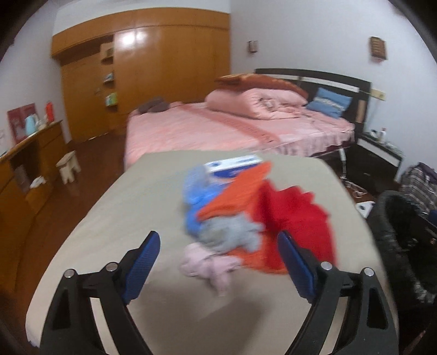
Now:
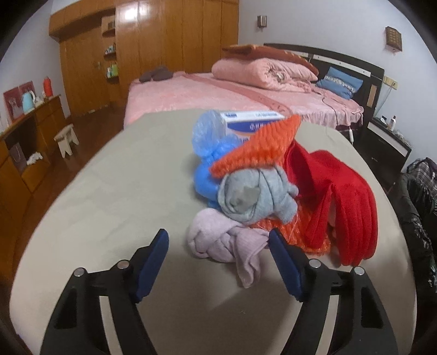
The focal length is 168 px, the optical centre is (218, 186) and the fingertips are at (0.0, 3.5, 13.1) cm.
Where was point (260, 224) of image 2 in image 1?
[231, 252]
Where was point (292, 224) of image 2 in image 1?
[258, 252]
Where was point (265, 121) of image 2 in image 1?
[245, 167]
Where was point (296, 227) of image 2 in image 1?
[262, 253]
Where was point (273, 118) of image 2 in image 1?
[249, 164]
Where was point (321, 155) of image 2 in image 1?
[288, 194]
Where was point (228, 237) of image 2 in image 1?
[208, 262]
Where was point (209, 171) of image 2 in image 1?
[195, 216]
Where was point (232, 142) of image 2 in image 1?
[215, 190]
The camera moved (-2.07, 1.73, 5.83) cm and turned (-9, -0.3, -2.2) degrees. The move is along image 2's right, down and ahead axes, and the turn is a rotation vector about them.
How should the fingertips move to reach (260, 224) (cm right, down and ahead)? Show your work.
Same point in image 1: (231, 252)
Lens distortion: small
With the camera's turn undone = (231, 252) rotated by (9, 0.3, 2.2) degrees = (229, 224)
Parallax in x = 229 − 260 = -31 px
Pixels from centre = 229 − 218 = 11 px
Depth = (focal length × move right − pixels from centre × move ahead) / parallax = (168 × (-2.07) − 11 × 5.83) / (-31) = (-347.76 − 64.13) / (-31) = -411.89 / (-31) = 13.3 cm
Right of the camera ≈ 3.5 cm
Down from the camera ≈ 3.1 cm
From the fingertips = (right, down, depth) − fingertips = (3.5, 3.1, 13.3) − (0.0, 3.5, 13.1) = (3.5, -0.4, 0.2) cm
If I closed now, would that point be between the fingertips? maybe
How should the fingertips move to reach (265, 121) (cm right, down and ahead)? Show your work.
Same point in image 1: (245, 167)
Lens distortion: too large to triangulate
Depth ≈ 23.1 cm
Right of the camera ≈ 7.0 cm
Down from the camera ≈ -9.6 cm
From the fingertips = (right, down, depth) − fingertips = (7.0, -9.6, 23.1) − (0.0, 3.5, 13.1) = (7.0, -13.1, 10.0) cm
If I closed now, would that point be between the fingertips? no
